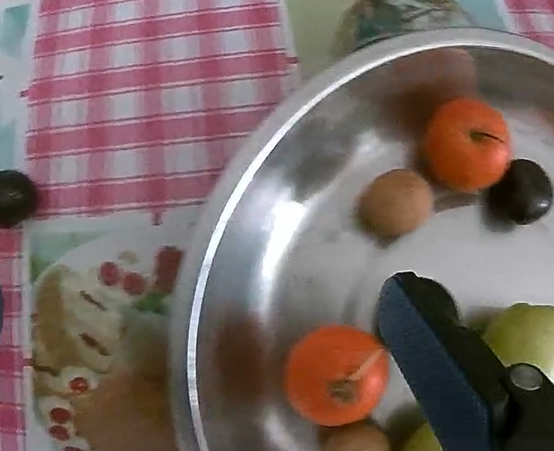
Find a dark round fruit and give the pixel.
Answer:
[8, 198]

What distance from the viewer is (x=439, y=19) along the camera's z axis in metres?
0.208

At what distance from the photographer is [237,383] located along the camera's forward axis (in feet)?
0.549

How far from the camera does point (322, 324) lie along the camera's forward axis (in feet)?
0.602

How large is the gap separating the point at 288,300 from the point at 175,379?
55mm

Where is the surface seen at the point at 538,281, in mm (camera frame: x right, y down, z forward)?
(115, 28, 188)

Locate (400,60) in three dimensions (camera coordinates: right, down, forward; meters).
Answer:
(0.048, -0.060, 0.170)

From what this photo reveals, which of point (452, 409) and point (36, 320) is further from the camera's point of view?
point (36, 320)

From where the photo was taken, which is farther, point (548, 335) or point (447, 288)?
point (447, 288)

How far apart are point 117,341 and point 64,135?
0.092 m

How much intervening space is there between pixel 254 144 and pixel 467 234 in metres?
0.099

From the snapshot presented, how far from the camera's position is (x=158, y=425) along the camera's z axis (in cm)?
17.5

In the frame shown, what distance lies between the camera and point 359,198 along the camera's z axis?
0.627 ft

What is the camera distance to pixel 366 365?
0.152 meters

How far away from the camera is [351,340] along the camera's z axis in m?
0.158

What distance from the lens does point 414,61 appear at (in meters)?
0.172
